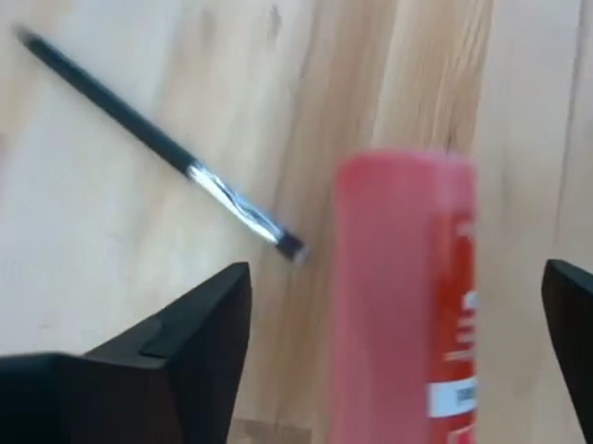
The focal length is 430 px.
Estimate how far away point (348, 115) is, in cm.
18.0
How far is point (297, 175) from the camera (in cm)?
17.3
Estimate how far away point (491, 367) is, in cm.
17.5
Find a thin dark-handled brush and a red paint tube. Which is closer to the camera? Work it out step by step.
Thin dark-handled brush: at (158, 144), depth ~ 16.3 cm
Red paint tube: at (406, 287), depth ~ 12.1 cm
Comparison: 12.1 < 16.3
Answer: red paint tube
